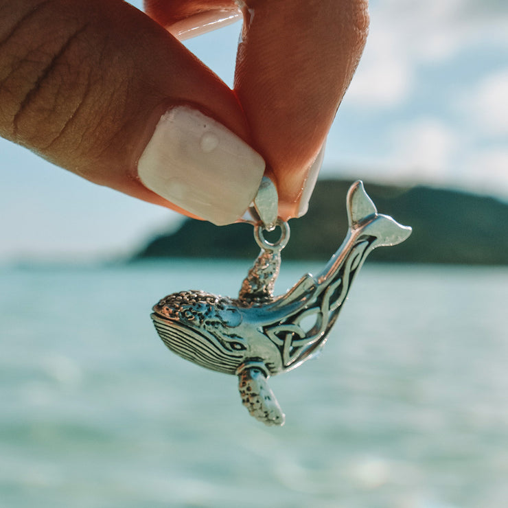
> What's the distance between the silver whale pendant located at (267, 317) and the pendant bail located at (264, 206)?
1.6cm
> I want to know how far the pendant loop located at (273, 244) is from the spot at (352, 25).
3.5cm
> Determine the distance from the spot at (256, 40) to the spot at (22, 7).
2.6cm
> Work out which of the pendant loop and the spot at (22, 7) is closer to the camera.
the spot at (22, 7)
